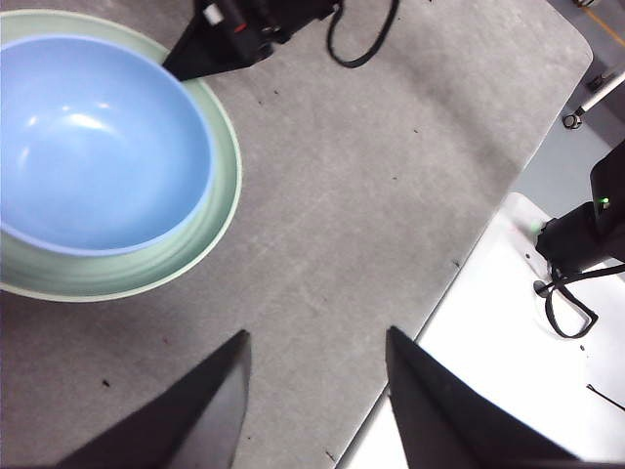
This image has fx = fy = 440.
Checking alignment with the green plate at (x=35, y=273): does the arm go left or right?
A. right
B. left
B. left
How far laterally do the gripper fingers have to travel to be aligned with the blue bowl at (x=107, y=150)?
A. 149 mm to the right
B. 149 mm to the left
B. 149 mm to the left
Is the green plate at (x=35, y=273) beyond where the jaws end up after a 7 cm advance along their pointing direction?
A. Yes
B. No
A. Yes
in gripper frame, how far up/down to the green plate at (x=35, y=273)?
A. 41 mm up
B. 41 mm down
B. 41 mm down
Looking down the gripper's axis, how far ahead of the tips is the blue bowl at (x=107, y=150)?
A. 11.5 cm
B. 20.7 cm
B. 20.7 cm
